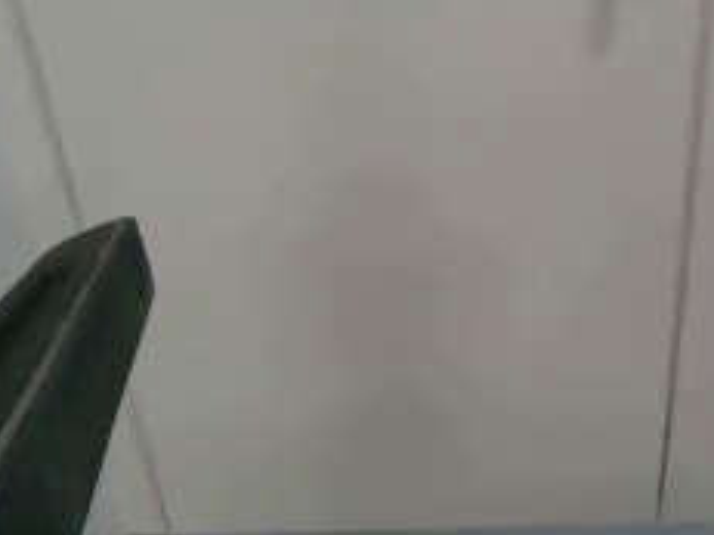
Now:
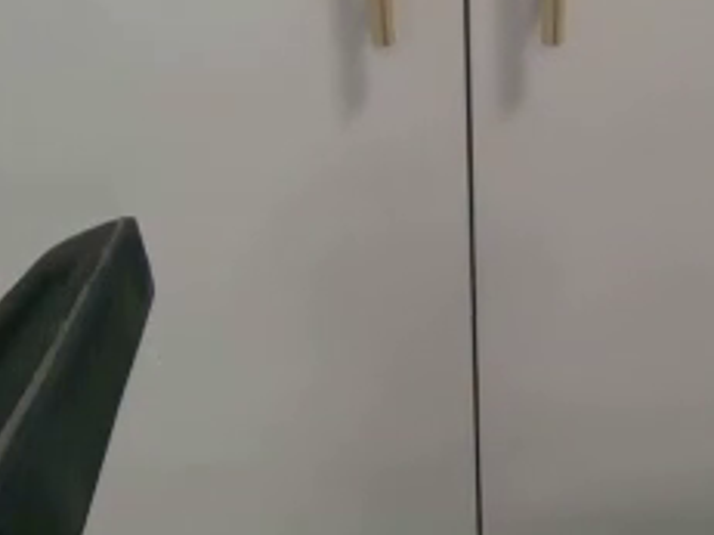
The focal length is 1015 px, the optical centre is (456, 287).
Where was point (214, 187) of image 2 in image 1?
[470, 118]
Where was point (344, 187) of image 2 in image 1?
[586, 117]
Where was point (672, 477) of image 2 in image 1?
out of view
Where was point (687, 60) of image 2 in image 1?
out of view
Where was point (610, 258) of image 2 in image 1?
out of view
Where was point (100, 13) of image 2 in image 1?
out of view
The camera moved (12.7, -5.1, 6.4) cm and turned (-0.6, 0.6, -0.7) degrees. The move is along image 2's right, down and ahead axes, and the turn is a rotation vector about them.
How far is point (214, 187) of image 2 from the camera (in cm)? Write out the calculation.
Same point in image 1: (470, 118)
Lens distortion: small
Corrected for the turn = (470, 118) rotated by (0.6, -0.6, 0.7) degrees = (462, 107)
Parallax in x = 462 - 214 = 248 px
Pixels from centre = 462 - 456 = 6 px
Depth = (focal length * move right - pixels from centre * move ahead) / parallax = (1015 * 12.7 - 6 * 6.4) / 248 = (12890.5 - 38.4) / 248 = 12852.1 / 248 = 51.8 cm
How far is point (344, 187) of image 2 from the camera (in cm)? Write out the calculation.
Same point in image 1: (586, 117)
Lens distortion: small
Corrected for the turn = (586, 117) rotated by (0.6, -0.6, 0.7) degrees = (578, 108)
Parallax in x = 578 - 344 = 234 px
Pixels from centre = 578 - 456 = 122 px
Depth = (focal length * move right - pixels from centre * move ahead) / parallax = (1015 * 12.7 - 122 * 6.4) / 234 = (12890.5 - 780.8) / 234 = 12109.7 / 234 = 51.8 cm
